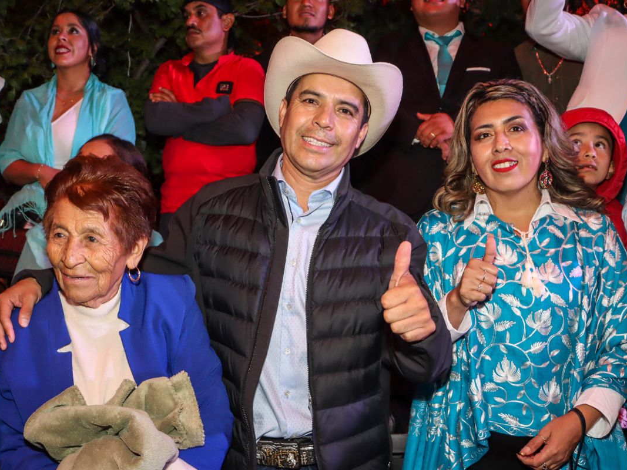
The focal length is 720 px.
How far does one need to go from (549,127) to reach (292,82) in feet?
3.54

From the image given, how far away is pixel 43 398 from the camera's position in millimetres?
2258

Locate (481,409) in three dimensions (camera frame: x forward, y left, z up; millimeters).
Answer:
(2639, -617, -642)

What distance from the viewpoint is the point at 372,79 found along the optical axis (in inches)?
109

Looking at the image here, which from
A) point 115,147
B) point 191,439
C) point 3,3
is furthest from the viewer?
point 3,3

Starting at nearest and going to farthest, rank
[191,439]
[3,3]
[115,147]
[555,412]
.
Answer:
[191,439] < [555,412] < [115,147] < [3,3]

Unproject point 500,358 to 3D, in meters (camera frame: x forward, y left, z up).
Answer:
(2.68, -0.70, -0.46)

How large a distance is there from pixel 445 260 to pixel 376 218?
36cm

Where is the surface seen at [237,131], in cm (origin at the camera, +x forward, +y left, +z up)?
(407, 43, 59)

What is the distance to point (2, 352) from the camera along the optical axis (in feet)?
7.54

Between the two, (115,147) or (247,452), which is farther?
(115,147)

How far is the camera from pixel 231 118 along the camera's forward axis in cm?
408

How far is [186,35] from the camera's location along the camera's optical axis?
4.57 m

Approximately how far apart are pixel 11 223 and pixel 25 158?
1.36 feet

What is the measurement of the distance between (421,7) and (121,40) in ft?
7.66

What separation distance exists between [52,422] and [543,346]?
67.6 inches

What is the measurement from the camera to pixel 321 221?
269 centimetres

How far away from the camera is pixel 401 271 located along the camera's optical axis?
7.52 feet

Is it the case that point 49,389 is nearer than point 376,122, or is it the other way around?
point 49,389

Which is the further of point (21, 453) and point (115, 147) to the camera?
point (115, 147)

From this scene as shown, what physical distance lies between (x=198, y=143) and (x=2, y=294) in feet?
6.41

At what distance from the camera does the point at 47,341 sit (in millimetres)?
2298

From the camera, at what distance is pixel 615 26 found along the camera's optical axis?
427 centimetres
